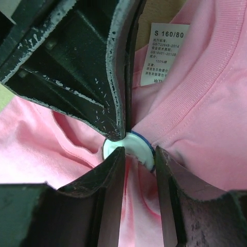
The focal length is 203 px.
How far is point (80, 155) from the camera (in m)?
0.161
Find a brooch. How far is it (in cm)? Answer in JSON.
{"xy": [132, 148], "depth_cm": 14.8}
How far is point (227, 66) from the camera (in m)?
0.117
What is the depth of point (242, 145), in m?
0.127
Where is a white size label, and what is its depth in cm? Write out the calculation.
Position in the image: (167, 54)
Edges: (158, 82), (170, 23)
Apparent span = sqrt((170 - 158)^2 + (82 - 23)^2) = 60 px
Real span: about 3.6 cm
Distance from the camera = focal length * real span / apparent span = 203 * 3.6 / 60 = 12.2 cm
